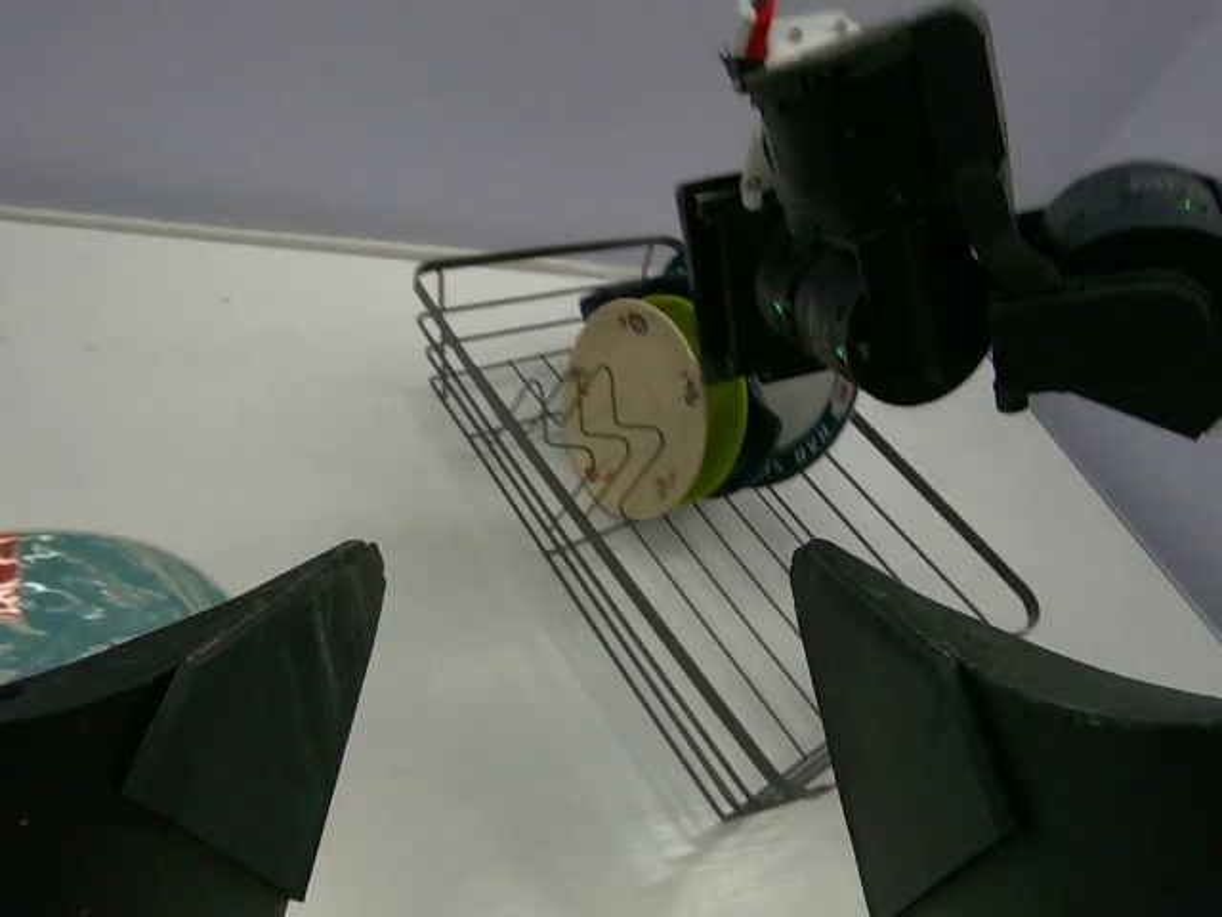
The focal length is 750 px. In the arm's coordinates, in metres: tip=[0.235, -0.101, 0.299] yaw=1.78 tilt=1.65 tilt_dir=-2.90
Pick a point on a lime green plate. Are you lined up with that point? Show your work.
Lime green plate: pixel (715, 463)
Where the gripper would land, going straight down: (421, 912)
Gap right in the image ≈ 0.137 m
Gap up in the image ≈ 0.253 m
Image right, in the arm's axes = (cos(yaw), sin(yaw)) = (cos(1.78), sin(1.78)) = (-0.208, 0.978)
Image up, in the arm's axes = (-sin(yaw), cos(yaw)) = (-0.978, -0.208)
Move = gap right × image right + gap up × image up = 0.137 × (-0.208, 0.978) + 0.253 × (-0.978, -0.208) = (-0.276, 0.081) m
Goal = tip + move = (0.235, -0.101) + (-0.276, 0.081) = (-0.041, -0.020) m
Length of the move = √((-0.276)² + 0.081²) = 0.288 m
Lined up (within 0.02 m)? 0.288 ≥ 0.02, so no
